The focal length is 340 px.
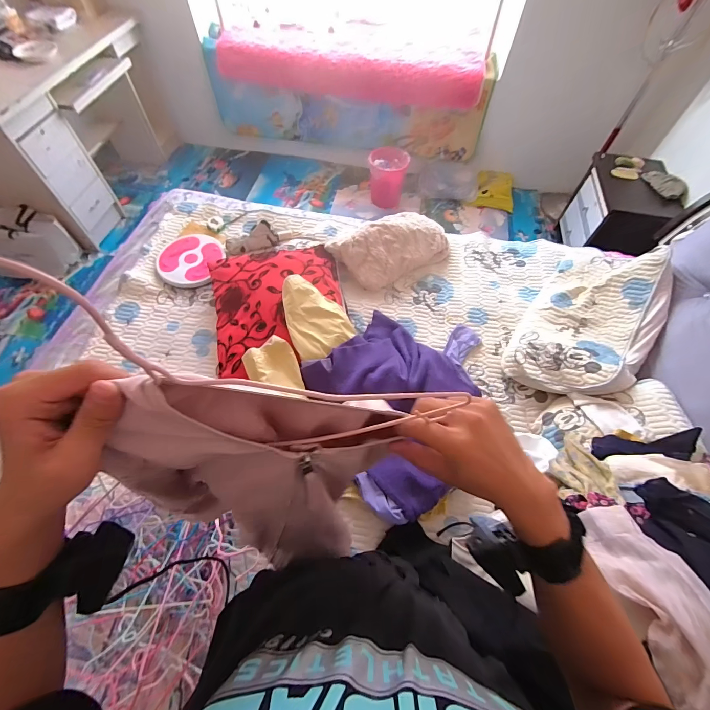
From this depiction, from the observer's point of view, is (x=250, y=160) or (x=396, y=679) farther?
(x=250, y=160)

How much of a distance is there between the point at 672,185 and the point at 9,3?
3.236m

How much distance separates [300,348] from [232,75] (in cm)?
192.1

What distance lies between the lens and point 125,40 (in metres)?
1.770

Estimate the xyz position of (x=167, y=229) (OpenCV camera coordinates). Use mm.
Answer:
(-762, -510, 1379)

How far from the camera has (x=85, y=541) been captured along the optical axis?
0.264 metres

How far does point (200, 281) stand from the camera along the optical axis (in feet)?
4.158

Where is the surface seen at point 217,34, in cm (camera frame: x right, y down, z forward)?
(-79.1, -184.7, 195.6)

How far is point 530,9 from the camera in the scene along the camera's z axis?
1848 mm

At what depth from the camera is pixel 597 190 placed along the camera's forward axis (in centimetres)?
172.4

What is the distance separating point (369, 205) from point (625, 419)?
71.69 inches

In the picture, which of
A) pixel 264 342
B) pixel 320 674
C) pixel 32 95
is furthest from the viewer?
pixel 32 95

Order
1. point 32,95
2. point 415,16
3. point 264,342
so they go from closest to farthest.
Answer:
point 264,342 → point 32,95 → point 415,16

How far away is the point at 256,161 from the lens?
2.339 metres

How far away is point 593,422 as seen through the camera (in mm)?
947

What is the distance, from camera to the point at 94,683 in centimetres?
71.4

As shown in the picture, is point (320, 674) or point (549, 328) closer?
point (320, 674)

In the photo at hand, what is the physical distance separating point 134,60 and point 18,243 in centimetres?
118.0

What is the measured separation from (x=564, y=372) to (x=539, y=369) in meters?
0.068

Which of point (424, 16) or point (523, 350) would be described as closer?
point (523, 350)

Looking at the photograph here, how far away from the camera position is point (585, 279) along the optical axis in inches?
49.70

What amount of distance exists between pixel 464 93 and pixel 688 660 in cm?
238.2

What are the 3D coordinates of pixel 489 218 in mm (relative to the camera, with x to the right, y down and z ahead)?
(850, -859, 2140)
